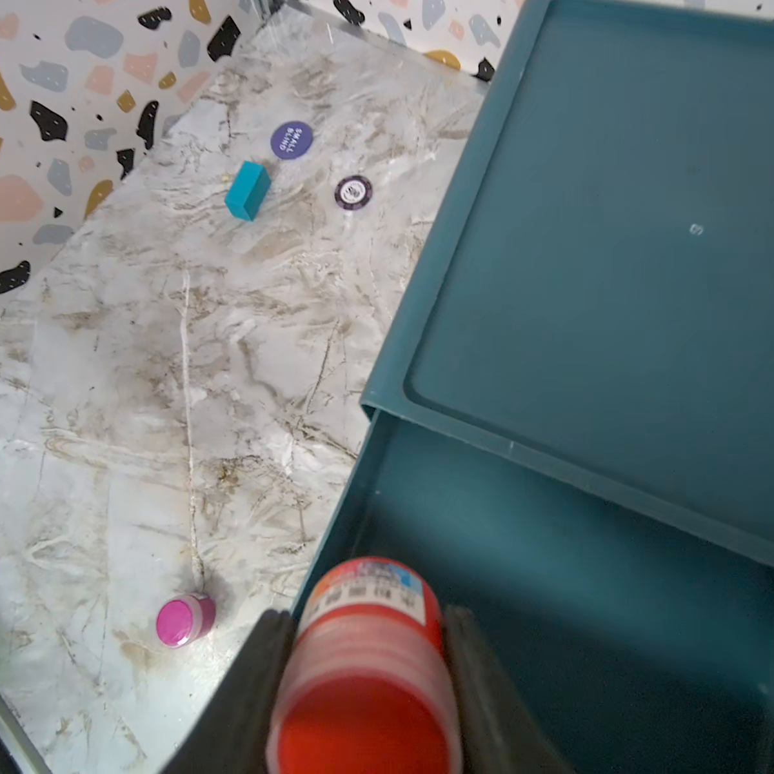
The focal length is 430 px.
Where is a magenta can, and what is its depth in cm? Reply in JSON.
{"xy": [185, 616], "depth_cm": 32.7}
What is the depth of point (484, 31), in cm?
44.8
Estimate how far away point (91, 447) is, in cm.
41.7
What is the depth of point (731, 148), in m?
0.17
